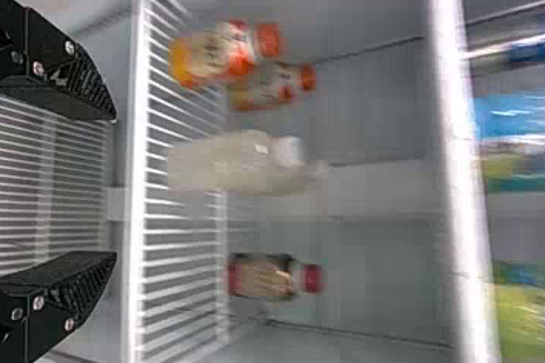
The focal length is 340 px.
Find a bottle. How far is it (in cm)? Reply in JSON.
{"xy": [214, 56], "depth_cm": 37.2}
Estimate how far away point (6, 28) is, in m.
0.110
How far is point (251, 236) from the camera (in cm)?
61.0
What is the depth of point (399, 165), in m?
0.534
